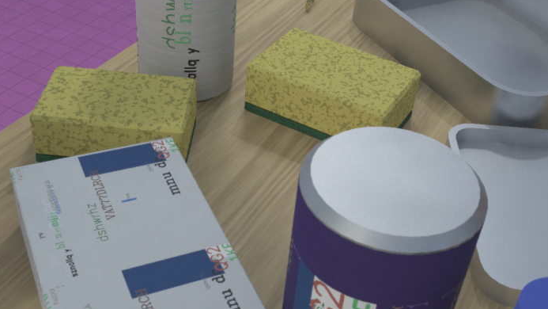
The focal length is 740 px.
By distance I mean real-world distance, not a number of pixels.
[request] Compute the norm of the vector from point <275, 305> to point <119, 64>.
[reply] 0.245 m
[request] Are the camera and point <332, 283> separated by more than 0.37 m?
[reply] no
[request] Which lies at a shorter distance from the camera: the can at pixel <379, 248> or the sponge at pixel <328, 86>?
[reply] the can
